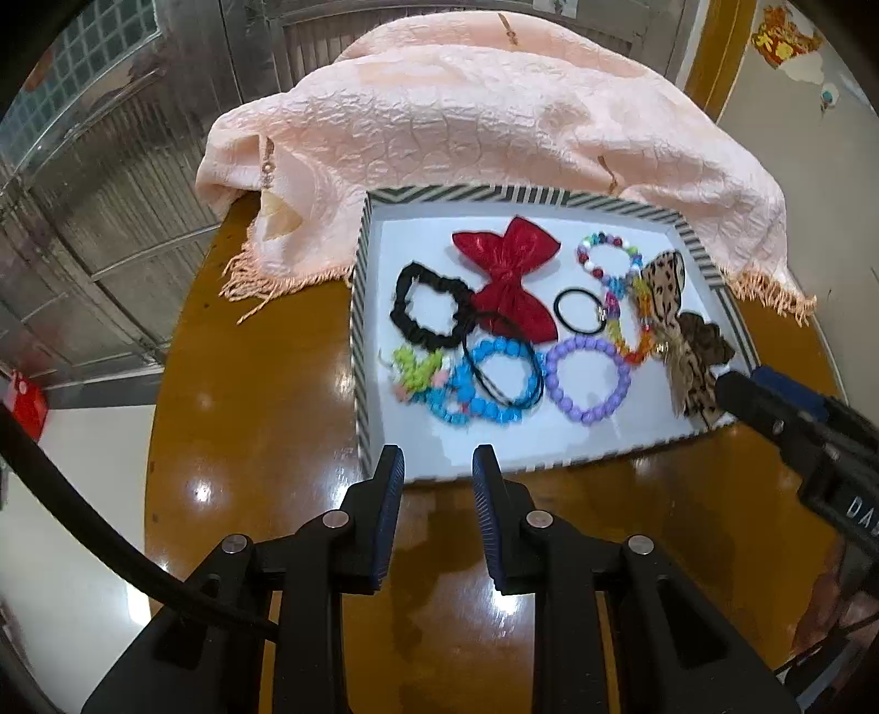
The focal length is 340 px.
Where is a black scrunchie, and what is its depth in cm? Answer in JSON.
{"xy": [419, 335], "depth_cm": 22.2}
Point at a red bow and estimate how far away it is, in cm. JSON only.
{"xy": [526, 246], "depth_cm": 24.4}
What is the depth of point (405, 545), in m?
0.177
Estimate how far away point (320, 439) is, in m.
0.204
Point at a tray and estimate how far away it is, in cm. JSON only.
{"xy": [407, 224], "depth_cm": 27.6}
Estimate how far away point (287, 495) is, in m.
0.187
